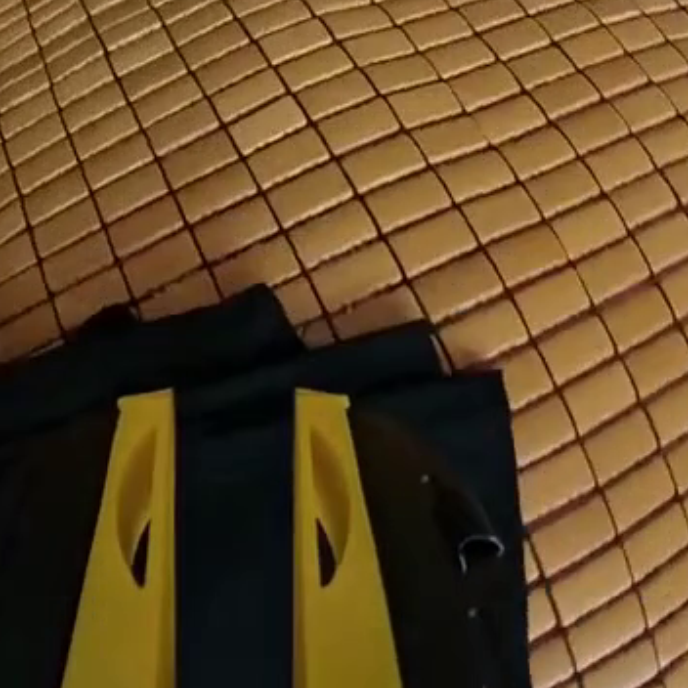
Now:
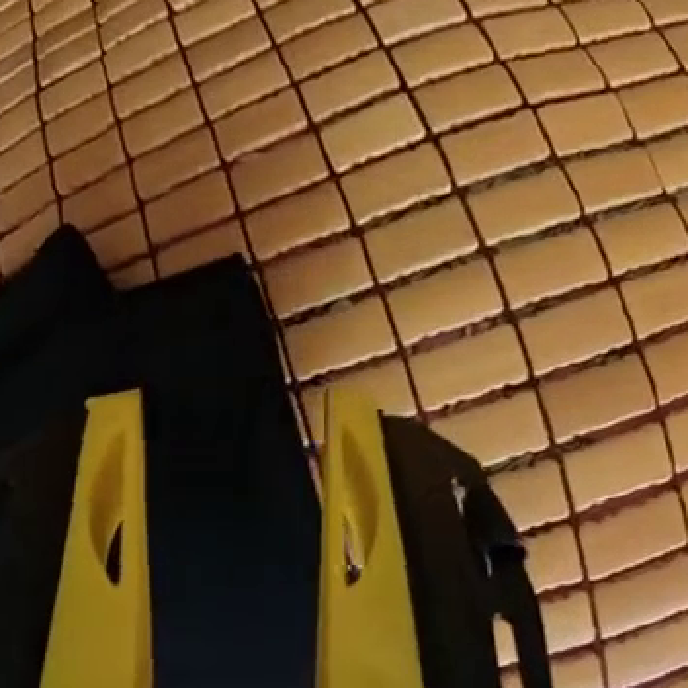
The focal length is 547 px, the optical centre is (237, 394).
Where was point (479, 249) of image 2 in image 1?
[354, 199]
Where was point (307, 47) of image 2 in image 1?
[216, 72]
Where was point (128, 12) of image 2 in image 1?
[70, 54]
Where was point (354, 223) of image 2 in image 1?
[260, 191]
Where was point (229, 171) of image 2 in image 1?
[161, 164]
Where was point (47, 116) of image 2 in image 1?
[7, 135]
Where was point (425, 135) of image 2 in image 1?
[307, 126]
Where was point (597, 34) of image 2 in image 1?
[432, 44]
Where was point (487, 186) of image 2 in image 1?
[356, 156]
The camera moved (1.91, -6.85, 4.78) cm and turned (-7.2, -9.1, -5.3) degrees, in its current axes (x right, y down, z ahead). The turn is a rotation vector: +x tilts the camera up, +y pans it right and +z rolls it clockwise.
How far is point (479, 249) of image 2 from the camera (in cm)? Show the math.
Same point in image 1: (354, 199)
Lens distortion: too large to triangulate
Estimated depth ~ 18.9 cm
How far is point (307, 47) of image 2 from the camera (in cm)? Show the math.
Same point in image 1: (216, 72)
Lens distortion: too large to triangulate
Estimated depth ~ 21.4 cm
